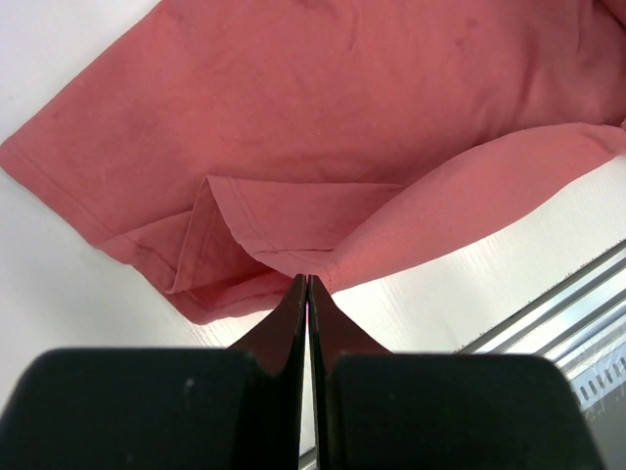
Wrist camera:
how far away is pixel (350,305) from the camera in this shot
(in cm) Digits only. 35.8
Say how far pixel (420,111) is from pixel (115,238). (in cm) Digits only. 28.6
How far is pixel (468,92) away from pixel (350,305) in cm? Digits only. 22.6
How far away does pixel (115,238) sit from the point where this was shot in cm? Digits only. 31.0
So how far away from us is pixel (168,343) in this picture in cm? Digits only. 33.6
